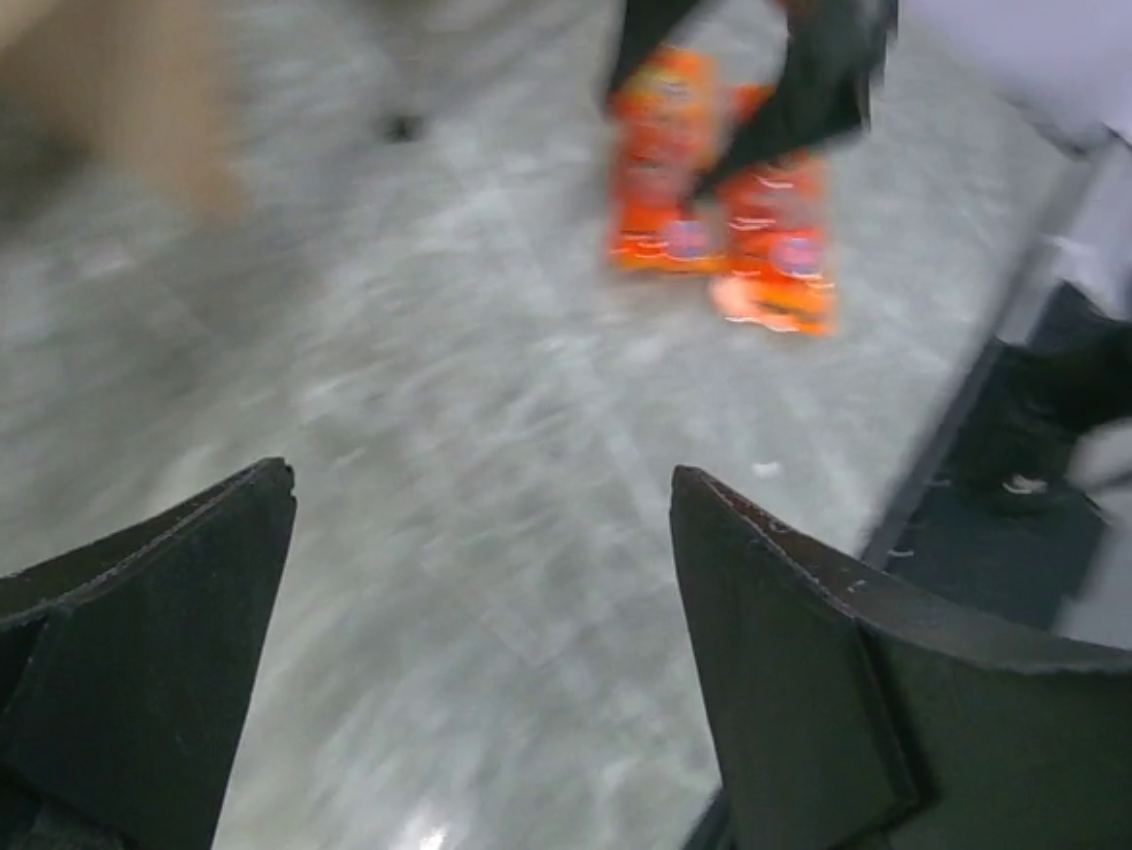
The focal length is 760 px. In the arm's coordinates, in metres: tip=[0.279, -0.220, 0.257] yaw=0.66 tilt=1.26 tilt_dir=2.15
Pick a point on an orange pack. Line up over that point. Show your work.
Orange pack: pixel (664, 113)
Where the gripper would land: (374, 598)
Error right in the picture ≈ 0.158 m
Error up in the picture ≈ 0.305 m
Picture right, in the arm's axes = (cos(yaw), sin(yaw)) = (cos(0.66), sin(0.66)) = (0.790, 0.613)
Picture up, in the arm's axes = (-sin(yaw), cos(yaw)) = (-0.613, 0.790)
Move = error right × picture right + error up × picture up = 0.158 × (0.790, 0.613) + 0.305 × (-0.613, 0.790) = (-0.062, 0.338) m
New position = tip + move = (0.279, -0.220) + (-0.062, 0.338) = (0.217, 0.118) m
Length of the move = √((-0.062)² + 0.338²) = 0.344 m
Already lined up (within 0.02 m)? 0.344 ≥ 0.02, so no
